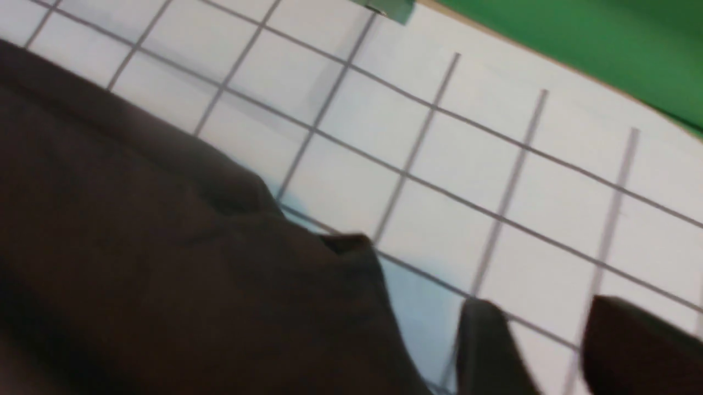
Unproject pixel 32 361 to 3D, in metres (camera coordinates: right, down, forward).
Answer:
(-0.128, 0.060, 0.194)

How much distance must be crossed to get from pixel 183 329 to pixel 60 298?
0.051 metres

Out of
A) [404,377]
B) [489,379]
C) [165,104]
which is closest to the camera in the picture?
[489,379]

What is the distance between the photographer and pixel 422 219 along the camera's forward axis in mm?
223

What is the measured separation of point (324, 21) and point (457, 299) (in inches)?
6.02

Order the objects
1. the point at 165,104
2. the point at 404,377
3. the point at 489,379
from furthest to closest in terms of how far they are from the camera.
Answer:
the point at 165,104
the point at 404,377
the point at 489,379

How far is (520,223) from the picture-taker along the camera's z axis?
0.224 meters

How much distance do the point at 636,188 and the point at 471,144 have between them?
0.078m

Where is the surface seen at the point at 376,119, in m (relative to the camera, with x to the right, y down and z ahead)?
(0.007, -0.042, 0.239)

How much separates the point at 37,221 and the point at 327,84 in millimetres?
140

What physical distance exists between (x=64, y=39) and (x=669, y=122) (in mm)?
298

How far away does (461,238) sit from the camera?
0.221 metres

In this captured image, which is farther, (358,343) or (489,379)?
(358,343)

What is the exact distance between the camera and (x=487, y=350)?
3.42 inches

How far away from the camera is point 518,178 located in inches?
9.11

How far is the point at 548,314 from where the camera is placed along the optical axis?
0.211 meters

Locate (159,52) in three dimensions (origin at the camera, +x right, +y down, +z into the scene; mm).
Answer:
(-99, -75, 244)

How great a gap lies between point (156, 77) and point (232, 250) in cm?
9.5

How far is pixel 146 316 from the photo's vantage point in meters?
0.204

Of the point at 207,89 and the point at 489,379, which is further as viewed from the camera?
the point at 207,89

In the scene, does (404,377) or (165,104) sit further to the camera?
(165,104)

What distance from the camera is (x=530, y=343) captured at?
0.676ft

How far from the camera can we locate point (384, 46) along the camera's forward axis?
0.825ft
